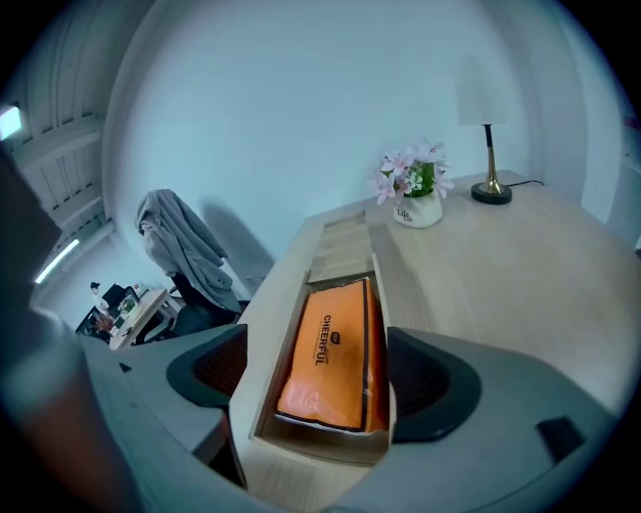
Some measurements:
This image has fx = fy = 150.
### What depth would a depth sensor at the camera report for the orange tissue pack @ (336, 351)?
12.9 centimetres

### Identify whichever of pixel (243, 388) and pixel (300, 216) lies farther from the camera.
pixel (300, 216)

### Which is closer: pixel (312, 210), pixel (448, 211)?
pixel (448, 211)

### Please tell me the depth of pixel (385, 312) as seen from the camera.
13.9 centimetres

### Estimate the camera's range to pixel (295, 334).
16.8 centimetres

### distance camera pixel (242, 165)
66.6 centimetres

### Could you tell me how far apart the orange tissue pack @ (336, 351) and pixel (242, 165) really are?
87.3 centimetres

### Measure pixel (300, 216) to pixel (312, 210), straight line.
7.7 centimetres

